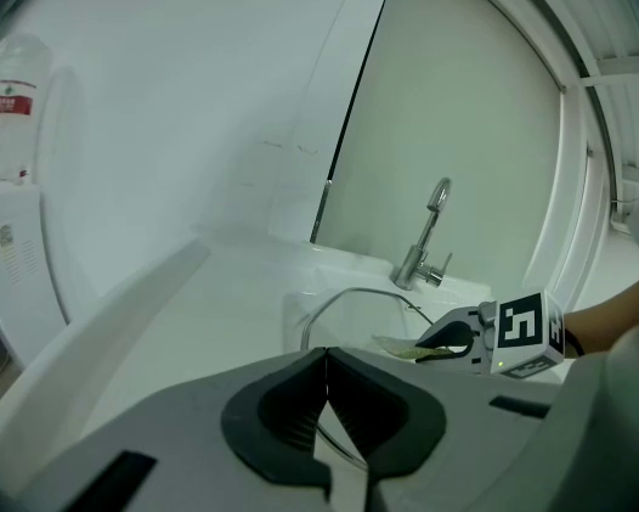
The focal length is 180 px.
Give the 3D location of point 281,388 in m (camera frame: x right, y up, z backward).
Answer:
(-0.016, -0.053, -0.063)

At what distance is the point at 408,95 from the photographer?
0.45 metres

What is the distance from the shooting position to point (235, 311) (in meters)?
0.22

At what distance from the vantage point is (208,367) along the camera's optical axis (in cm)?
13.5

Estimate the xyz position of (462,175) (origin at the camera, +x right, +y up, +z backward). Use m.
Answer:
(0.531, 0.302, -0.551)

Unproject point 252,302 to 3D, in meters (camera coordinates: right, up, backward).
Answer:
(-0.098, -0.067, -0.253)

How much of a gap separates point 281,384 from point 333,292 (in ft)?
0.90

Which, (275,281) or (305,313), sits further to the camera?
(275,281)

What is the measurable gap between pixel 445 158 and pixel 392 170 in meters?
0.22

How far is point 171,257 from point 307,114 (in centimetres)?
36.9

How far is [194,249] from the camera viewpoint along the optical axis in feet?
1.00

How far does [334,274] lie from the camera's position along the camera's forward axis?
16.03 inches

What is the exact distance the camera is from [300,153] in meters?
0.35

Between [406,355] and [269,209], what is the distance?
37.2 centimetres

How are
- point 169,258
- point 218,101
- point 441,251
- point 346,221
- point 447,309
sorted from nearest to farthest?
1. point 169,258
2. point 218,101
3. point 447,309
4. point 346,221
5. point 441,251

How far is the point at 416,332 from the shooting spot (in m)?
0.38

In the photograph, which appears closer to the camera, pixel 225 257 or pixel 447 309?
pixel 225 257

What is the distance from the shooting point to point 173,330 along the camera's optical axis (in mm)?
157

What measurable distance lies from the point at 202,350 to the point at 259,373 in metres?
0.12

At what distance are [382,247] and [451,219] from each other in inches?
12.03

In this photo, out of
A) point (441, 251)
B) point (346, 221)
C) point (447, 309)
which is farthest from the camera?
point (441, 251)

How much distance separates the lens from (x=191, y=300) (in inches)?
8.34

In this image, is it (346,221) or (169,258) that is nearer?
(169,258)
